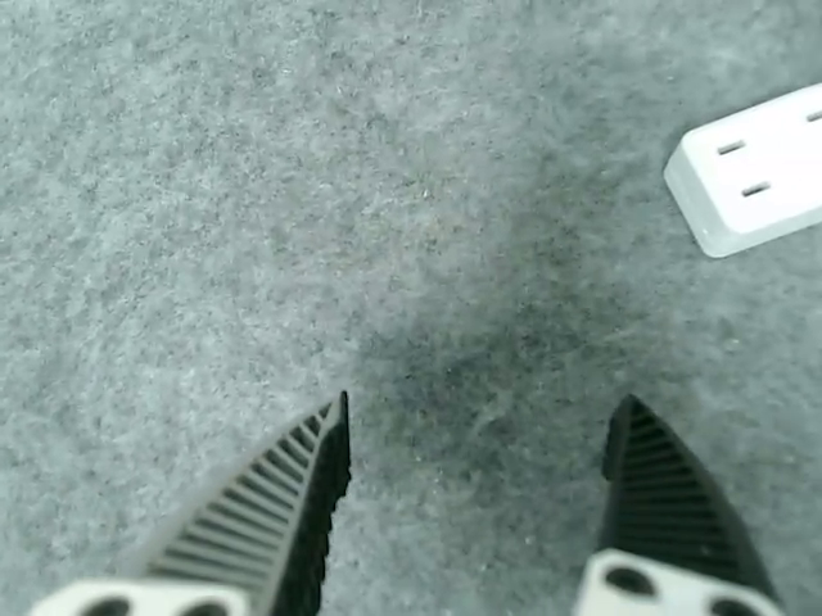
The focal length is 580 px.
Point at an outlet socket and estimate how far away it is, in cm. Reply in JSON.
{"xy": [752, 180], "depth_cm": 11.5}
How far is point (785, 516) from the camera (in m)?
0.13
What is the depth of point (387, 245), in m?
0.14
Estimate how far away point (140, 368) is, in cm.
14.7
